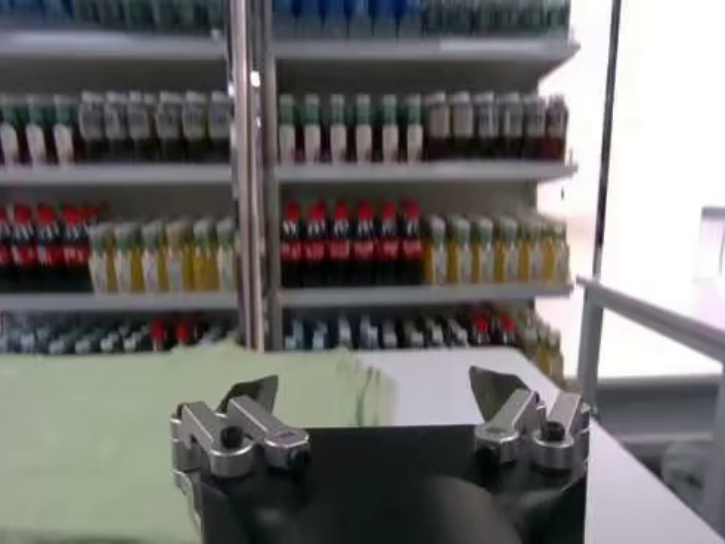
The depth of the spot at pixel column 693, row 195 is 2.13 m.
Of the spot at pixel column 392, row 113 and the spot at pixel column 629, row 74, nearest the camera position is the spot at pixel column 392, row 113.
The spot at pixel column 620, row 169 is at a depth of 2.03 m.
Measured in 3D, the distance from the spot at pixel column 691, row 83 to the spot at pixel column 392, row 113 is 1.53 m.
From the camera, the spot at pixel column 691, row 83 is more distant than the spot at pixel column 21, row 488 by 1.62 m.
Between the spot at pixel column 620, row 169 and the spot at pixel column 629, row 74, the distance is 0.37 m.
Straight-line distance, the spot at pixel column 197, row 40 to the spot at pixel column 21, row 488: 1.06 m.
